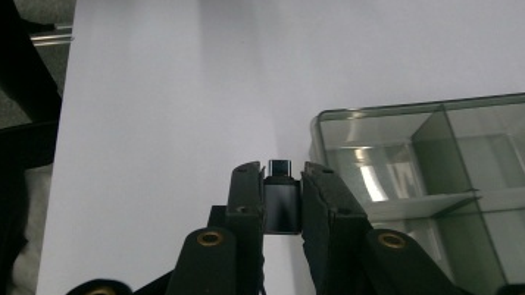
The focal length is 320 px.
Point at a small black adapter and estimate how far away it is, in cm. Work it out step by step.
Location: (281, 203)
Edges: (282, 160), (282, 234)
Span in pixels = 234 - 160 = 74 px
True span ≈ 2.1 cm
Distance = focal length * true span / span in pixels = 320 * 2.1 / 74 = 9.1 cm
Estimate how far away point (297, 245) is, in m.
0.176
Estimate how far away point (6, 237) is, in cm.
22.5
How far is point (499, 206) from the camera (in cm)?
16.8
